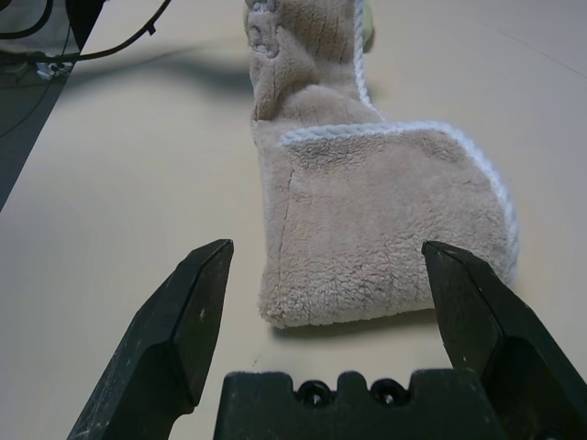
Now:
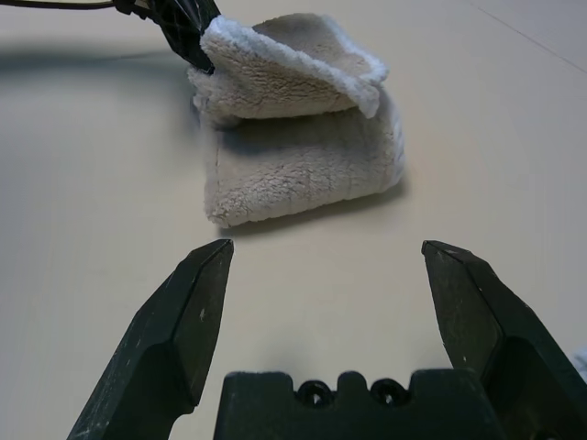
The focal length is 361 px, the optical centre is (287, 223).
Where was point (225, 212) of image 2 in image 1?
[282, 313]
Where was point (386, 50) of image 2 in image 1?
[475, 118]
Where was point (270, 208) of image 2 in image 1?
[338, 315]
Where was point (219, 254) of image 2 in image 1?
on the gripper
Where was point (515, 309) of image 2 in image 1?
on the gripper
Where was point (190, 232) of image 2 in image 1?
[238, 328]
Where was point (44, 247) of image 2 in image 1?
[72, 326]
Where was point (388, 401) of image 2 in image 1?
on the gripper
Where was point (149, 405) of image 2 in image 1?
on the gripper
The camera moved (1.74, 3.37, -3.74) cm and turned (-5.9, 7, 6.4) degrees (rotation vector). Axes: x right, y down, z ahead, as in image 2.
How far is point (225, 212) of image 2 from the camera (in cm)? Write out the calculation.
Match in image 1: (282, 313)
Lens distortion: small
Corrected for the turn = (282, 313) rotated by (5.9, -7, -6.4) degrees = (246, 277)
Parallax in y = 277 − 212 = 65 px
Pixels from centre = 277 − 223 = 54 px
Depth = (focal length × move down − pixels from centre × move ahead) ÷ parallax = (361 × 3.37 − 54 × (-3.74)) ÷ 65 = (1216.57 − (-201.96)) ÷ 65 = 1418.53 ÷ 65 = 21.8 cm
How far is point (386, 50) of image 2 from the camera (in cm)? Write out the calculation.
Match in image 1: (475, 118)
Lens distortion: small
Corrected for the turn = (475, 118) rotated by (5.9, -7, -6.4) degrees = (414, 65)
Parallax in x = 414 − 386 = 28 px
Pixels from centre = 414 − 287 = 127 px
Depth = (focal length × move right − pixels from centre × move ahead) ÷ parallax = (361 × 1.74 − 127 × (-3.74)) ÷ 28 = (628.14 − (-474.98)) ÷ 28 = 1103.12 ÷ 28 = 39.4 cm
